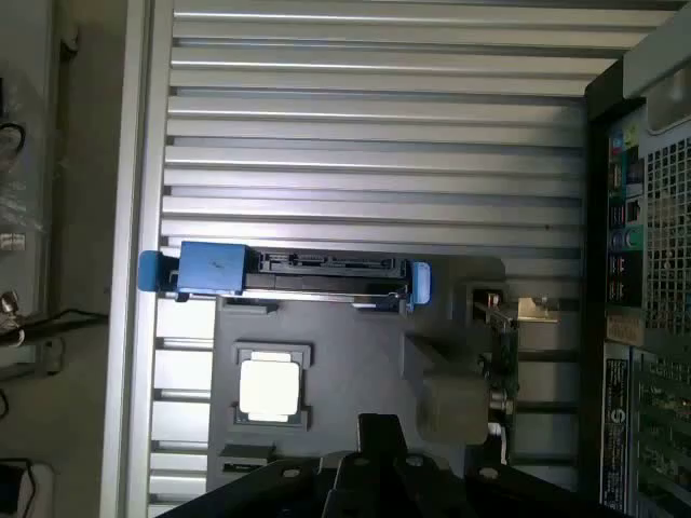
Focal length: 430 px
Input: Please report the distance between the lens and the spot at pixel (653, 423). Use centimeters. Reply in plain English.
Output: Roughly 29.0 cm.
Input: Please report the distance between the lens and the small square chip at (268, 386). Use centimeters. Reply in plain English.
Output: Roughly 30.2 cm.
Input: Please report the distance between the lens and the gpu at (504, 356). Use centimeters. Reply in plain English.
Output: Roughly 25.5 cm.
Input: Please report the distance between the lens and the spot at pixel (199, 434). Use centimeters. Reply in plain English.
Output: Roughly 32.4 cm.
